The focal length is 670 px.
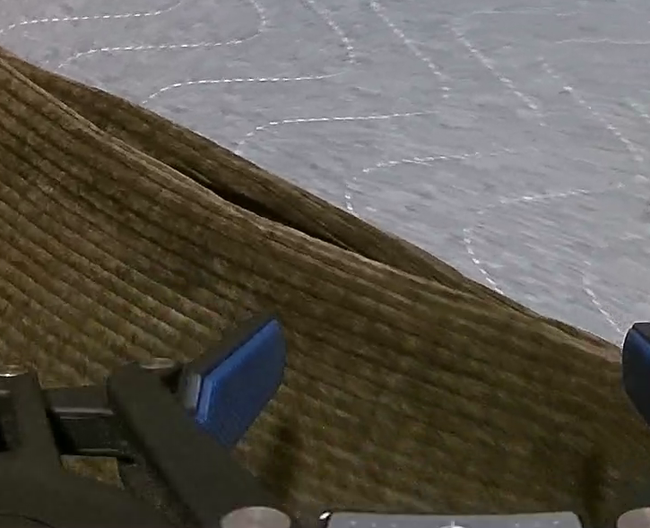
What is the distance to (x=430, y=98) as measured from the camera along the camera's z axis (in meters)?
0.326

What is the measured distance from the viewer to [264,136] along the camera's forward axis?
297 mm

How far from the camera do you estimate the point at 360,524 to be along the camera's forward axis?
0.063 meters

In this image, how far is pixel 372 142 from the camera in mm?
301

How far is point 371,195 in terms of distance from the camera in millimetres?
281

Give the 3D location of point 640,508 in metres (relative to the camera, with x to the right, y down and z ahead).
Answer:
(0.030, 0.026, 0.059)

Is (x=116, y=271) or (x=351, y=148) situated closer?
(x=116, y=271)

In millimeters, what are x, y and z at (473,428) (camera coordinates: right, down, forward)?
(45, 53, 204)

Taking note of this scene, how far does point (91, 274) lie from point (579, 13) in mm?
344

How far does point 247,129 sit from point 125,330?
0.118 m

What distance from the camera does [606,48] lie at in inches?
14.86

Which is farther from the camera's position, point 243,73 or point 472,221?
point 243,73

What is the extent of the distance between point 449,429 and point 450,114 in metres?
0.171

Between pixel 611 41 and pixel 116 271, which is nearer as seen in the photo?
pixel 116 271

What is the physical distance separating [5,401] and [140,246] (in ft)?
0.500

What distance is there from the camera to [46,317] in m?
0.220

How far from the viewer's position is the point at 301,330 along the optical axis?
220 mm

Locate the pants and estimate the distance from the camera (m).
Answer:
[13, 218], 0.241 m
